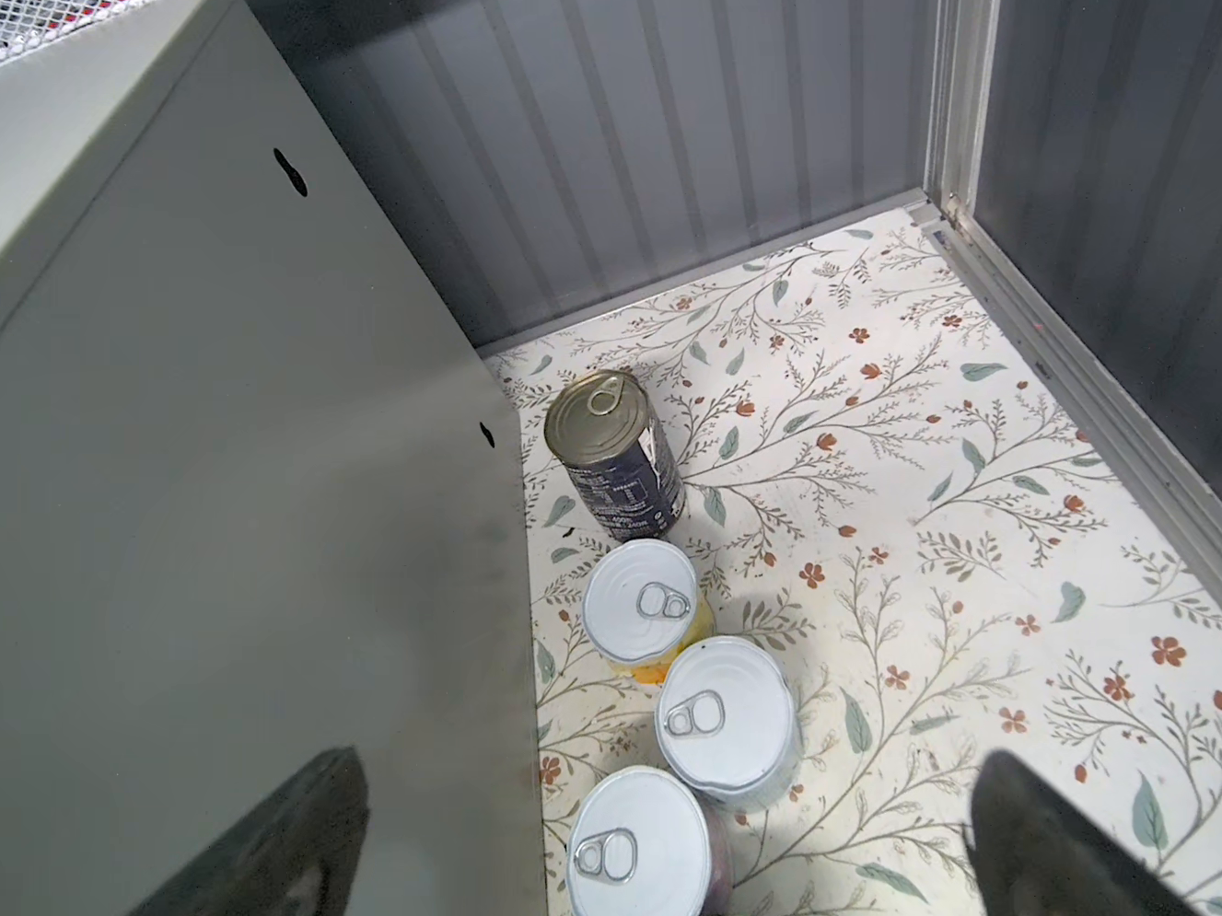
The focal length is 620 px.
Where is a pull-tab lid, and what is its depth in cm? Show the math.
Location: (640, 843)
Edges: (568, 860), (711, 860)
Span in pixels = 711 - 568 = 143 px
Real span: about 7.3 cm
Depth = focal length * real span / span in pixels = 620 * 7.3 / 143 = 31.7 cm
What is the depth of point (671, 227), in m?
0.639
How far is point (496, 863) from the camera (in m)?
0.320
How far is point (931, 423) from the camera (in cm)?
47.0
